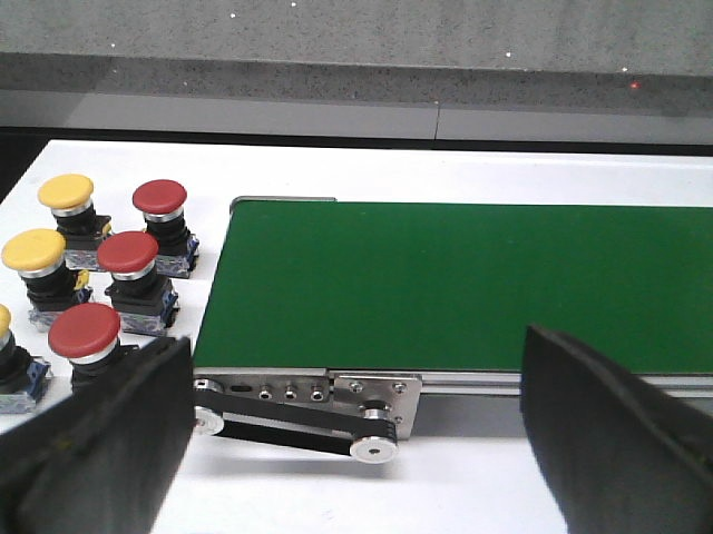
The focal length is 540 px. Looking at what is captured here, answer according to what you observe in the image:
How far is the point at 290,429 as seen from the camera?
0.307m

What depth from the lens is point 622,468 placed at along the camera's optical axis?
0.079m

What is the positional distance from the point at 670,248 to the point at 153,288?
361 mm

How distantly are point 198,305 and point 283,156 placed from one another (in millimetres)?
211

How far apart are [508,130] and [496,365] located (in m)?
0.343

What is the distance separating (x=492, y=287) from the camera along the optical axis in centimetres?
35.2

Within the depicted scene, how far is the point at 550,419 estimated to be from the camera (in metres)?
0.100

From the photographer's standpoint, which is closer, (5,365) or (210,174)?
(5,365)

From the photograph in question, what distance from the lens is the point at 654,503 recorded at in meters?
0.072

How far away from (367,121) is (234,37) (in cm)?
15.9

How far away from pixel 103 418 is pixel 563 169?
563 millimetres

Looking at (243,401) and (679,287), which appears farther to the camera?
(679,287)

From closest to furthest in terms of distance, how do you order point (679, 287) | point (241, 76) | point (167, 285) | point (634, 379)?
point (634, 379) → point (679, 287) → point (167, 285) → point (241, 76)

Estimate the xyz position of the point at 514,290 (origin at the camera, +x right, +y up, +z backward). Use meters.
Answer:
(0.100, -0.031, -0.350)

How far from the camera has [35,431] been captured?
0.228 ft

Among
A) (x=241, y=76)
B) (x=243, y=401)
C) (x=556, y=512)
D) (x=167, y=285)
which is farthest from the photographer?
(x=241, y=76)

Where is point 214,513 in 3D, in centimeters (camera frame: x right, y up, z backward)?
(-8.1, -15.3, -31.1)

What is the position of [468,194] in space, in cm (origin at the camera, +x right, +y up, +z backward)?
(10.9, 4.7, -53.6)

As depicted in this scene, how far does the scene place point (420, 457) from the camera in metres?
0.338

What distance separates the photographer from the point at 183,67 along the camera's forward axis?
1.743 feet

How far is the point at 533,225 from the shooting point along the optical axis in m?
0.398

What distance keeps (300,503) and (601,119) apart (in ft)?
1.553
